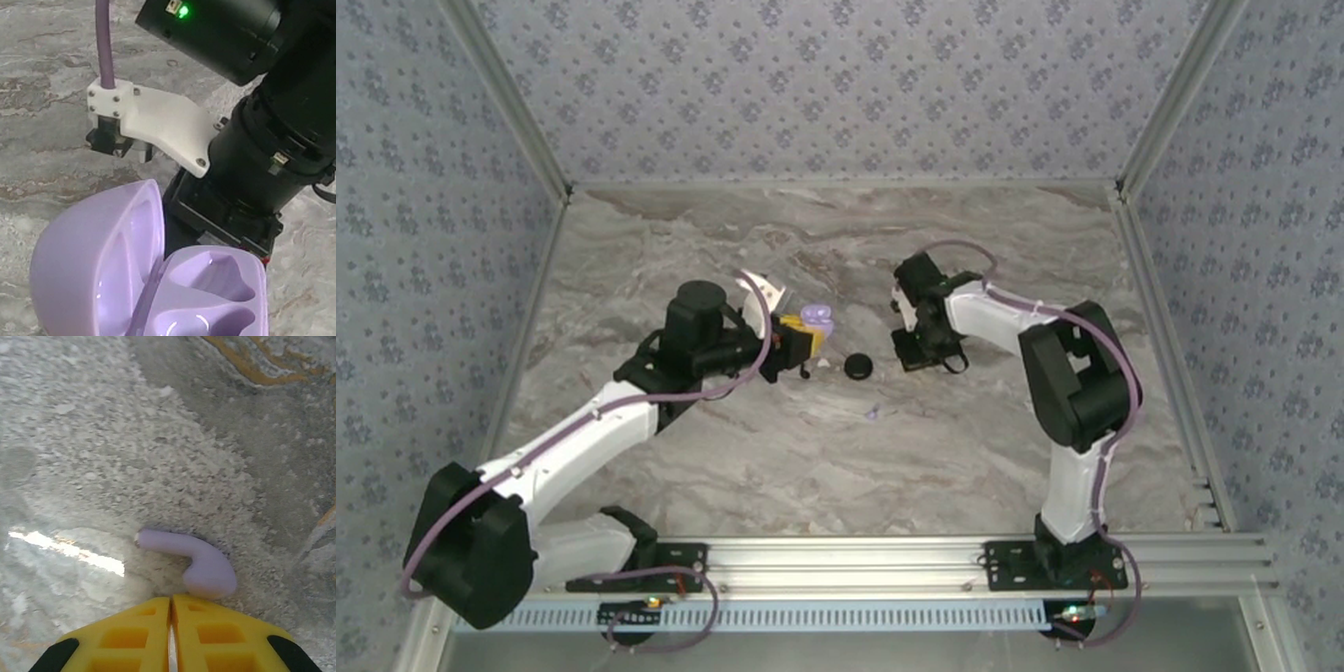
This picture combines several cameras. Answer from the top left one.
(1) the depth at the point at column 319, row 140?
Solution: 230 millimeters
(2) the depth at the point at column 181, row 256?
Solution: 94 millimeters
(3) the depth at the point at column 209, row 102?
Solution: 490 millimeters
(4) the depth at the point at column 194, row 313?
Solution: 77 millimeters
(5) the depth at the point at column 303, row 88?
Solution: 221 millimeters
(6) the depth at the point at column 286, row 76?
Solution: 227 millimeters
